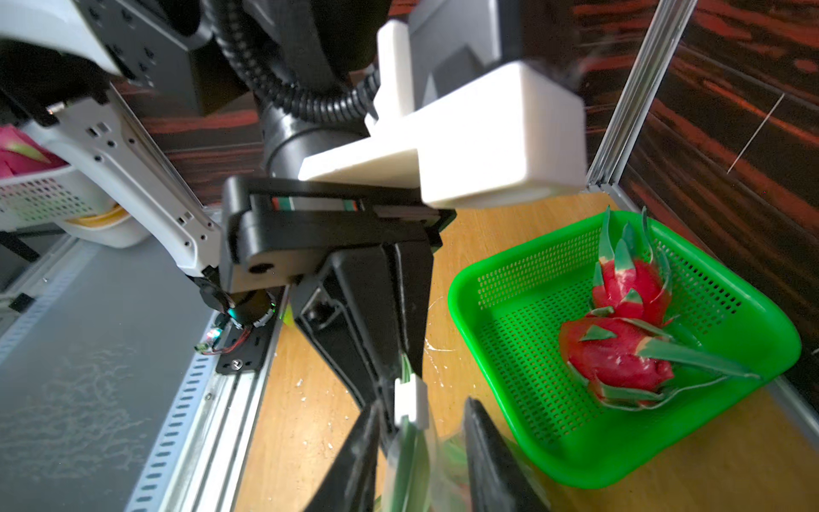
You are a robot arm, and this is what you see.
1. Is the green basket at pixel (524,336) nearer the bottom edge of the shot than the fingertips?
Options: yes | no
no
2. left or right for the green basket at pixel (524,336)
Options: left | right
right
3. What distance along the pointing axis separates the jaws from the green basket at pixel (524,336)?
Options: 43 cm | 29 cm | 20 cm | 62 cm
29 cm
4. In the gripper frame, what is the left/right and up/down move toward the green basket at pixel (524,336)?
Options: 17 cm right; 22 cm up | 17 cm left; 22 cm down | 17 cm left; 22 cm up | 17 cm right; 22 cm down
17 cm right; 22 cm down
